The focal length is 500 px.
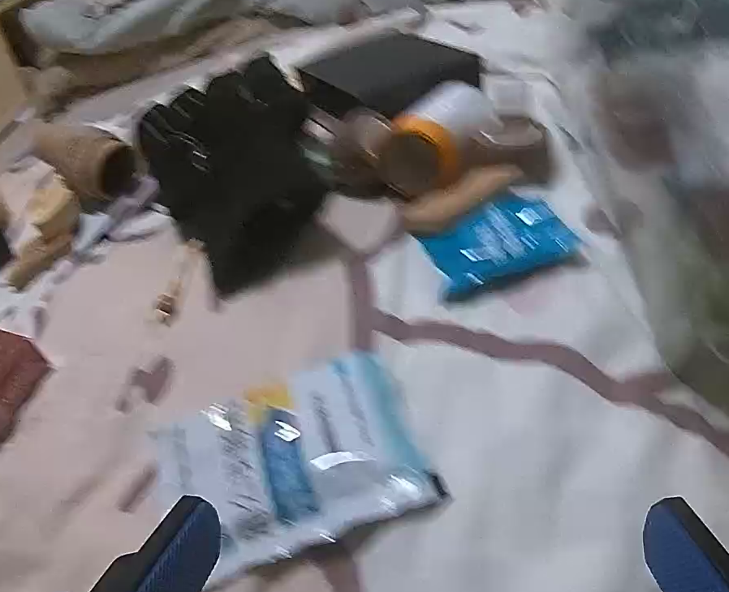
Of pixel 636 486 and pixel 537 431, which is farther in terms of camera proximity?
pixel 537 431

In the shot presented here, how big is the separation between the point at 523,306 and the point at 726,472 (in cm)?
9.9

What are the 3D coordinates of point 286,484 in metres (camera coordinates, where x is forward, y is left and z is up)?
(0.160, 0.028, -0.063)

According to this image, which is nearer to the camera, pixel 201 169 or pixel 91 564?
pixel 91 564

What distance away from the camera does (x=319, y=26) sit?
683 millimetres

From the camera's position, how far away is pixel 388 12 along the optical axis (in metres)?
0.649

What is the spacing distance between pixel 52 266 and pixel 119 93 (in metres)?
0.521

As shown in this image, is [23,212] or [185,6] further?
[185,6]

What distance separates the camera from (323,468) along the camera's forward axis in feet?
0.529

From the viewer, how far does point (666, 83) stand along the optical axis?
12.8 centimetres

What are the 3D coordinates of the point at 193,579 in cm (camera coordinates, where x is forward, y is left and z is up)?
(9.0, 3.9, -5.9)

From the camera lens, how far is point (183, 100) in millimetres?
379

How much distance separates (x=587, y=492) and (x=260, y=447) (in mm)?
113

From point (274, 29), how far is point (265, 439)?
2.396 ft

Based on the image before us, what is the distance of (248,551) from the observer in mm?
146

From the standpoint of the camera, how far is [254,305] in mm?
235

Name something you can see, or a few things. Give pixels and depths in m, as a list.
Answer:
- orange-capped bottle (439, 133): 0.241 m
- blue packet (496, 242): 0.204 m

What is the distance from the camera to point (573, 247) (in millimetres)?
191
